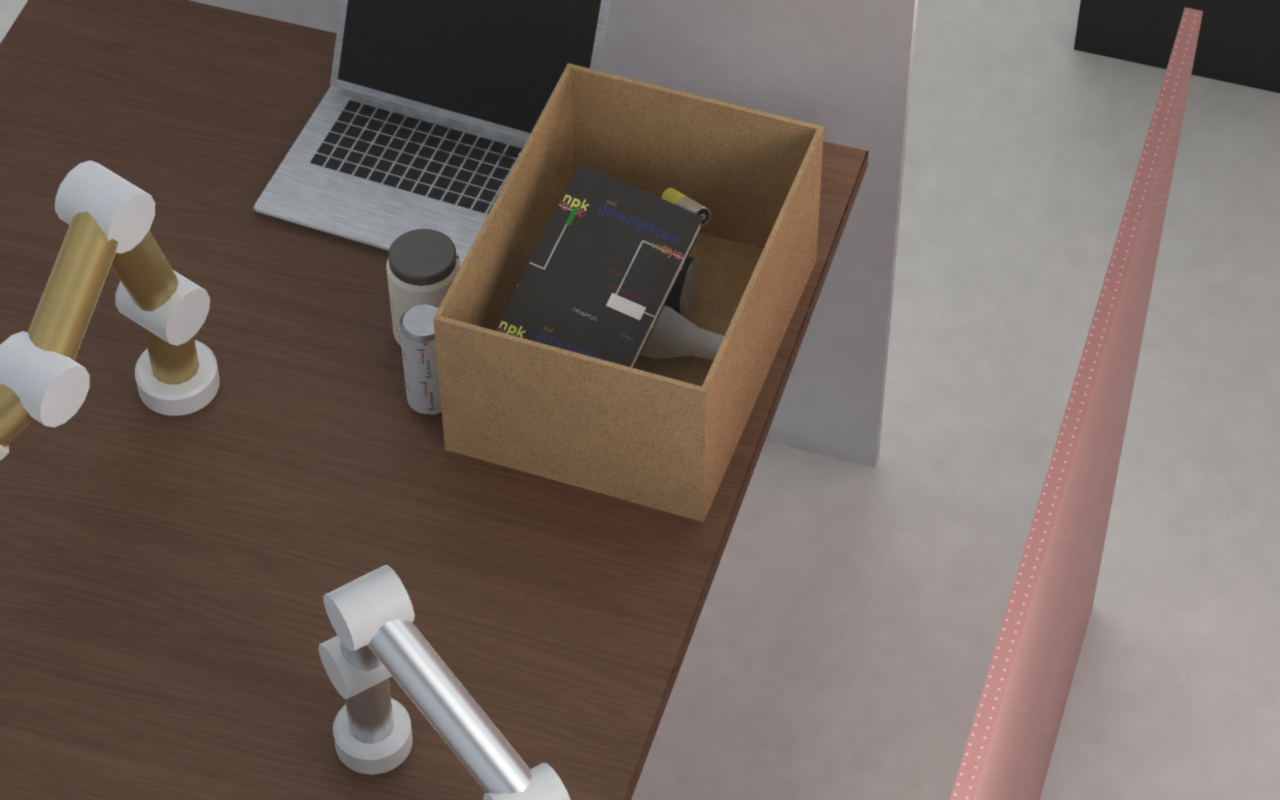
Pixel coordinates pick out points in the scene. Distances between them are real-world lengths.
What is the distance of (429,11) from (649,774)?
42.12 inches

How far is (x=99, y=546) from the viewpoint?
10.741 ft

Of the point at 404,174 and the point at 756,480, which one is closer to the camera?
the point at 404,174

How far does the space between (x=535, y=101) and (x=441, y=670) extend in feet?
3.140

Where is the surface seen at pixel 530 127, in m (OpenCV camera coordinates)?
(-0.130, -0.323, 3.627)

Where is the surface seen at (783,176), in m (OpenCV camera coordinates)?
(0.161, -0.251, 3.429)

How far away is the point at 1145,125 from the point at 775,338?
154.8 centimetres

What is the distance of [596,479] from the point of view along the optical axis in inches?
129.84

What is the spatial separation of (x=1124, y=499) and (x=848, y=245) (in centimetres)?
61.2

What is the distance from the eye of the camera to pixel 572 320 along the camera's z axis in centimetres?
328.8

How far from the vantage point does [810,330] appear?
4.164 m

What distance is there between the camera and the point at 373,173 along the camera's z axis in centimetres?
360.1

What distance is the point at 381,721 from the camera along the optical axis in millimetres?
3048

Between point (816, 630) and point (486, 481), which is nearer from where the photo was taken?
point (486, 481)

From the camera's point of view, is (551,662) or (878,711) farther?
(878,711)

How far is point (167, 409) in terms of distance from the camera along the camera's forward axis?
3374 mm

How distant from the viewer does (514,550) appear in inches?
128.60

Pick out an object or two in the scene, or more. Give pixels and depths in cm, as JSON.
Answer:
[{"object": "battery", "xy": [686, 203], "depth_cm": 336.8}, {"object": "can", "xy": [420, 359], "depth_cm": 330.6}]
